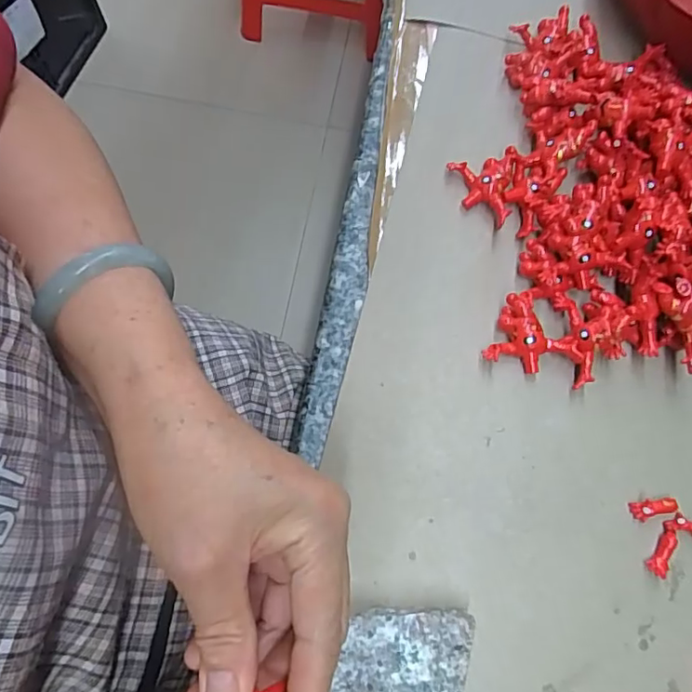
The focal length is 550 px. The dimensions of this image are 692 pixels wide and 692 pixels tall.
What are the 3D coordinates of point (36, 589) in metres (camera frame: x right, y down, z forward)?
(-0.113, 0.089, 0.198)

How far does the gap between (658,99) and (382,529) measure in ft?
0.963

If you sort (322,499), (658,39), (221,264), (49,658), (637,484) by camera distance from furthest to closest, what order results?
(221,264)
(658,39)
(637,484)
(49,658)
(322,499)

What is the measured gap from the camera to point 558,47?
0.352 metres

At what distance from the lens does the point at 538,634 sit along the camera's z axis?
0.854 ft

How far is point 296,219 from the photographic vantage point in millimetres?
1338

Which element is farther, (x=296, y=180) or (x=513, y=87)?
(x=296, y=180)

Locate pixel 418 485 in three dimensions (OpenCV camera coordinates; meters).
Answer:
(0.036, 0.070, 0.273)

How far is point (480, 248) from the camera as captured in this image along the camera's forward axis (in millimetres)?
318

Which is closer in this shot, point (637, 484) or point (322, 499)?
point (322, 499)

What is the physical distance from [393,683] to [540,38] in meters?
0.380

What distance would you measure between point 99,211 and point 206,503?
145 millimetres

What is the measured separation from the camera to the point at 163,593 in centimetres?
31.7

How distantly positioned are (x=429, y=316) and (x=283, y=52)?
141.6cm

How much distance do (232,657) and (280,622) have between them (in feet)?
0.110

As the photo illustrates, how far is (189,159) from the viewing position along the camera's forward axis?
1.310 meters

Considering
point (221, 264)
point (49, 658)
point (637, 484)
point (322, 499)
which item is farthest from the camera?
point (221, 264)

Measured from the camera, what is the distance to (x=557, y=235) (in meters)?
0.295

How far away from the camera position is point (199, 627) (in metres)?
0.184

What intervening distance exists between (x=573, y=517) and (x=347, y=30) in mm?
1342

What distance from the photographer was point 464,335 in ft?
0.979

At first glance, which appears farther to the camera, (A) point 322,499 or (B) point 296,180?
(B) point 296,180

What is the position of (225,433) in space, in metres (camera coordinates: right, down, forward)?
(-0.043, 0.031, 0.194)
